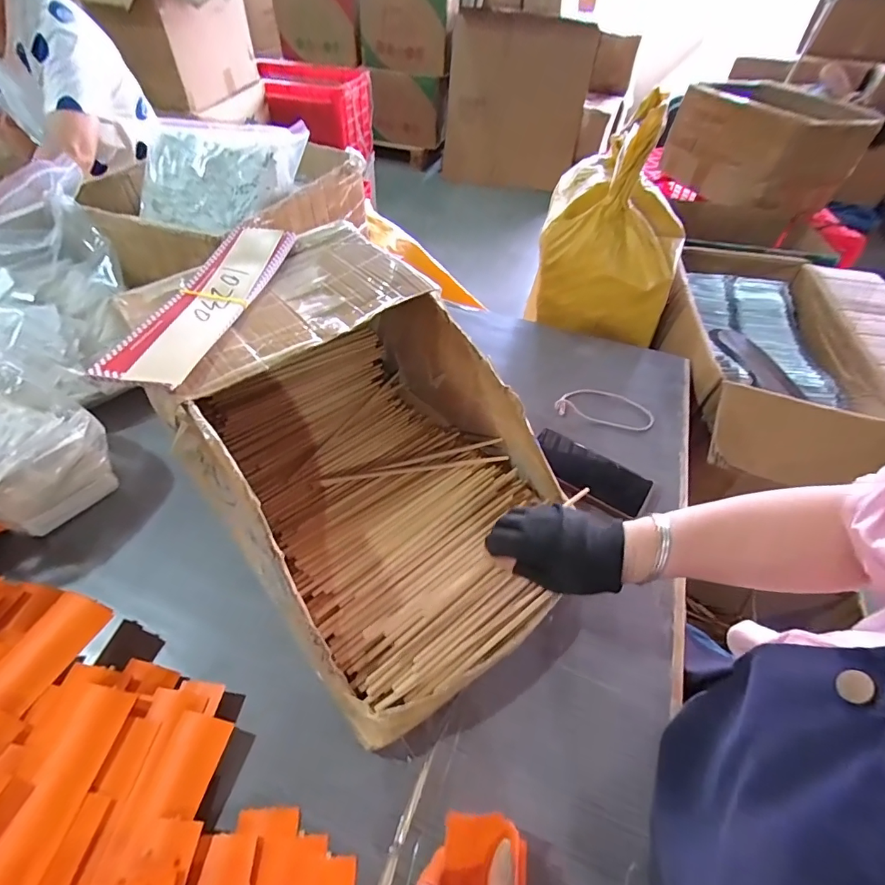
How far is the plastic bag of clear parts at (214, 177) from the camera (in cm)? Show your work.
Endpoints: (143, 176), (296, 176)
Real size ≈ 24.5 cm
Size in the image = 296 - 143 = 153 px
Focal length ≈ 440 px
Depth = focal length · real size / size in the image = 440 · 24.5 / 153 = 70.5 cm
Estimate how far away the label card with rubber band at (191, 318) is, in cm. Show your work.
Endpoints: (128, 383), (287, 232)
Real size ≈ 22.8 cm
Size in the image = √((287 - 128)² + (383 - 232)²) = 219 px
Depth = focal length · real size / size in the image = 440 · 22.8 / 219 = 45.8 cm
